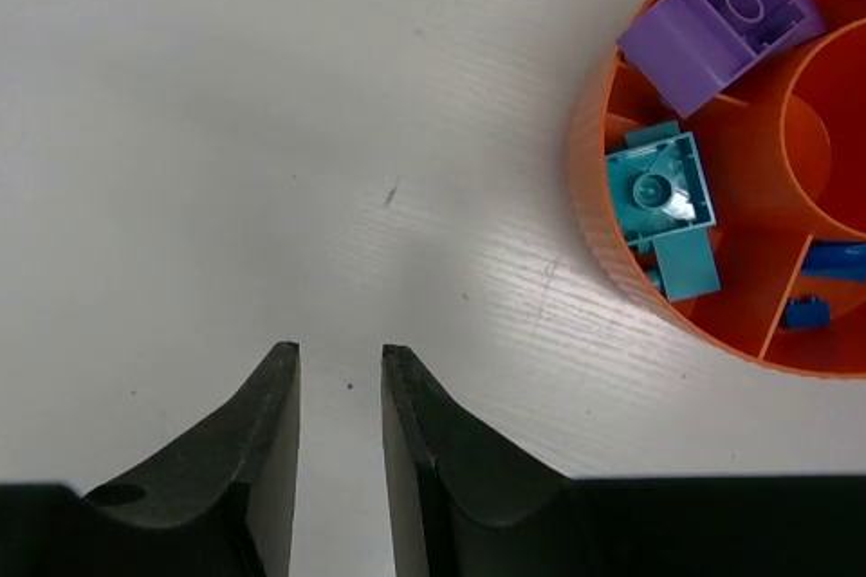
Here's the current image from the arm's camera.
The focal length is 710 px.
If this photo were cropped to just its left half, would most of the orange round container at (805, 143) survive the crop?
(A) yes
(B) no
(B)
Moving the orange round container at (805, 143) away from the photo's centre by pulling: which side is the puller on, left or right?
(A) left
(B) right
(B)
